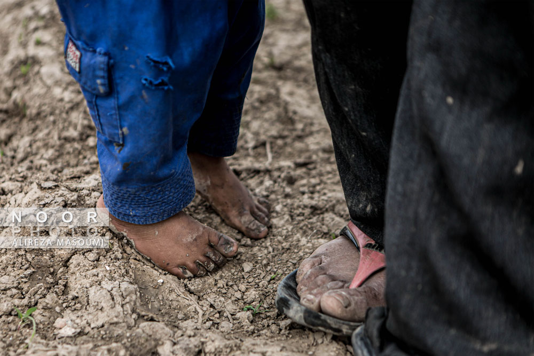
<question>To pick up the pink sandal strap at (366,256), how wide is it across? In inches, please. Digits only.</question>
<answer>1.2</answer>
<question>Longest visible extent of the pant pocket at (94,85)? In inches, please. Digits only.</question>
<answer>5.1</answer>
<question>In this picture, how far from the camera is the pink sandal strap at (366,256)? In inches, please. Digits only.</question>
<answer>33.6</answer>
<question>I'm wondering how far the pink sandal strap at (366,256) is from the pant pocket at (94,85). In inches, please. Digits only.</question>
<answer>14.4</answer>
